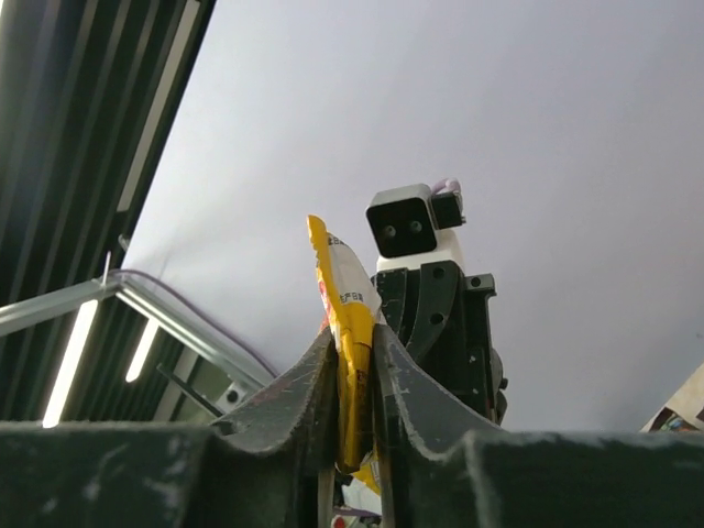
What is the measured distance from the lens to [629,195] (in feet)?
2.168

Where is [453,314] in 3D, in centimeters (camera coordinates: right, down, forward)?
(6.0, 2.9, 27.5)

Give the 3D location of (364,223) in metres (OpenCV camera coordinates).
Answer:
(0.022, -0.068, 0.806)

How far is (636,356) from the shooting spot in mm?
707

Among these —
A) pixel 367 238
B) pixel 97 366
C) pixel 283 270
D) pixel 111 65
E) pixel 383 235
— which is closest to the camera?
pixel 383 235

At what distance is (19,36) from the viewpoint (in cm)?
203.8

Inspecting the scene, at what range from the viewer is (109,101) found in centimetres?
252.5

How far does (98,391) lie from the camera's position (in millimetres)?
3668

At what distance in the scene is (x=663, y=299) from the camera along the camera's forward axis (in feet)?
2.217

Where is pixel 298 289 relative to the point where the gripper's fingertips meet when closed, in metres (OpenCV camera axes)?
(-0.099, 0.026, 0.731)

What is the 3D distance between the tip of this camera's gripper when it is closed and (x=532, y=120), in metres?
0.637

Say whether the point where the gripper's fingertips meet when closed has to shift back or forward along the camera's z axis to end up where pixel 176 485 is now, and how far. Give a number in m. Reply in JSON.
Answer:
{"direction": "back", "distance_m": 0.112}

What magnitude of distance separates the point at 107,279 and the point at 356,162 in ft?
1.900

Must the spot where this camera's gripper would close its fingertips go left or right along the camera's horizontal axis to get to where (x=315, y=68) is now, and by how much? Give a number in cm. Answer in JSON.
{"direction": "left", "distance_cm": 6.1}

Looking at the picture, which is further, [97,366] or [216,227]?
[97,366]

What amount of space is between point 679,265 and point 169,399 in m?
4.227

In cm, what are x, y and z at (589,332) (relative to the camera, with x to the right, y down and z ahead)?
(37.0, 10.7, 72.4)

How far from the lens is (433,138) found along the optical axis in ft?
2.413

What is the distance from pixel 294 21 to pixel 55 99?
204.3 cm

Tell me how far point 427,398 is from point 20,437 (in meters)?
0.066

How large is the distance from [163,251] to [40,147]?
72.71 inches

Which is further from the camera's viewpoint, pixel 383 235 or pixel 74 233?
pixel 74 233

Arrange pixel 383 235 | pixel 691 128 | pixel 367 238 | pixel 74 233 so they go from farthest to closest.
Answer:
pixel 74 233, pixel 367 238, pixel 691 128, pixel 383 235

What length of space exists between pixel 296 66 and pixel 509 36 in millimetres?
335

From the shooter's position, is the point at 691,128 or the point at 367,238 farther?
the point at 367,238

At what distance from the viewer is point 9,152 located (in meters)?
2.221

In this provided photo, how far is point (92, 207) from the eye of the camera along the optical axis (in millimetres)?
2726
